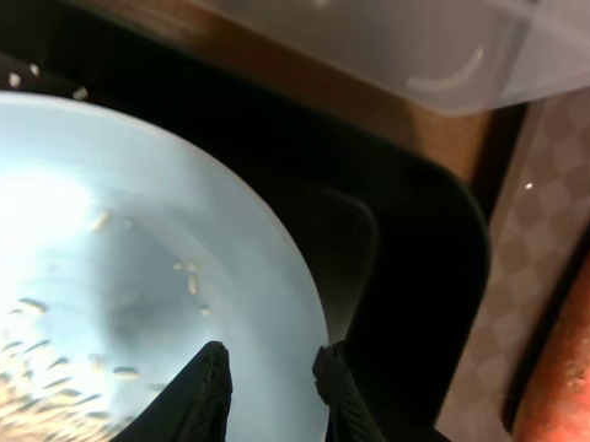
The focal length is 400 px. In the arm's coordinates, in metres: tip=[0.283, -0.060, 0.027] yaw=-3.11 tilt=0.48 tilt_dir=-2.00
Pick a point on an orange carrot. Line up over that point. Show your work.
Orange carrot: at (582, 387)
Spot straight below the gripper: (253, 333)
Offset right in the image ≈ 0.107 m
Offset up in the image ≈ -0.020 m
Image right, in the arm's axes = (cos(yaw), sin(yaw)) = (cos(-3.11), sin(-3.11)) = (-1.000, -0.032)
Image up, in the arm's axes = (-sin(yaw), cos(yaw)) = (0.032, -1.000)
Move = offset right · image right + offset up · image up = 0.107 · (-1.000, -0.032) + (-0.020) · (0.032, -1.000) = (-0.108, 0.017) m
Goal = tip + move = (0.283, -0.060) + (-0.108, 0.017) = (0.175, -0.043) m
Length of the move = √((-0.108)² + 0.017²) = 0.109 m
Lined up before the move (within 0.02 m)? 0.109 ≥ 0.02, so no
